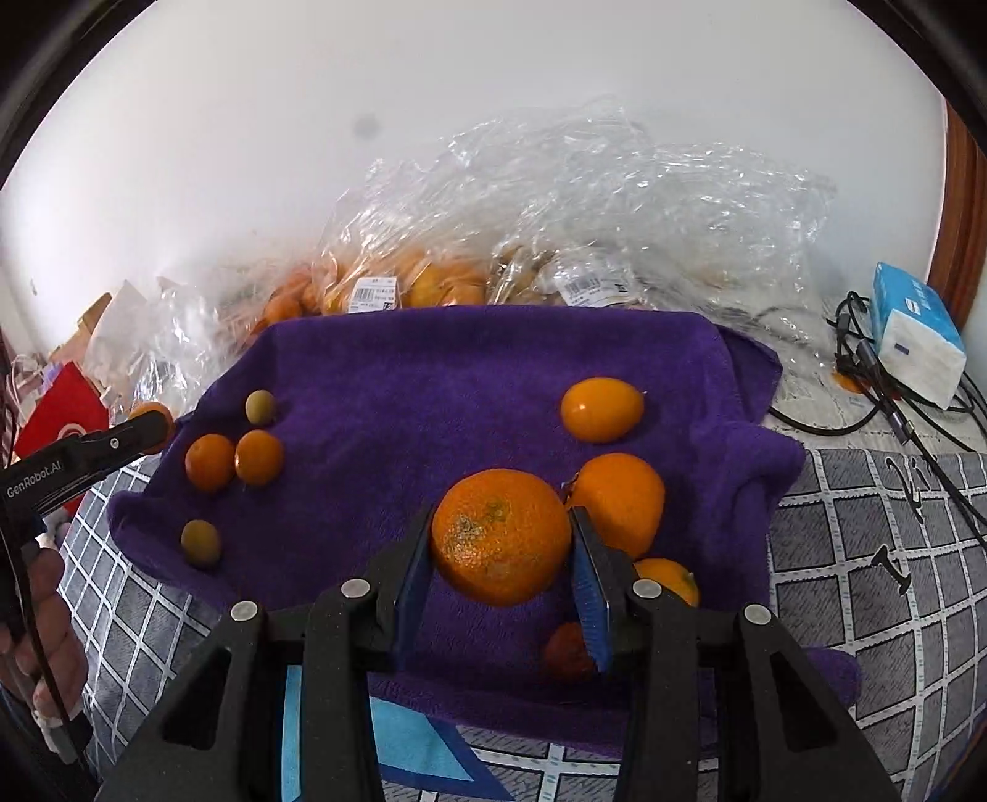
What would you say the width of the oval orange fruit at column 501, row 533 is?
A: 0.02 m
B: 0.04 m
B
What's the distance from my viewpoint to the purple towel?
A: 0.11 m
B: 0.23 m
B
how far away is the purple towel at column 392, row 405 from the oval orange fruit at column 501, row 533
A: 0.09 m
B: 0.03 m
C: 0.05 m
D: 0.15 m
D
